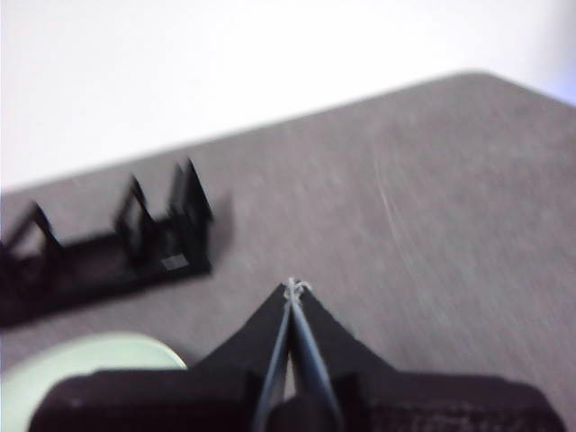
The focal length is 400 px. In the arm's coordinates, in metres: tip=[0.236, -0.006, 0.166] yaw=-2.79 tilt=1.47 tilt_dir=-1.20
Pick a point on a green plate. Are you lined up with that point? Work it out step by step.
Green plate: at (27, 382)
Where the gripper would land, going straight down: below the image
Gap right in the image ≈ -0.240 m
Gap up in the image ≈ 0.126 m
Image right, in the arm's axes = (cos(yaw), sin(yaw)) = (cos(-2.79), sin(-2.79)) = (-0.939, -0.344)
Image up, in the arm's axes = (-sin(yaw), cos(yaw)) = (0.344, -0.939)
Move = gap right · image right + gap up · image up = -0.240 · (-0.939, -0.344) + 0.126 · (0.344, -0.939) = (0.269, -0.036) m
Goal = tip + move = (0.236, -0.006) + (0.269, -0.036) = (0.505, -0.042) m
Length of the move = √(0.269² + (-0.036)²) = 0.271 m
Lined up (within 0.02 m)? 0.271 ≥ 0.02, so no
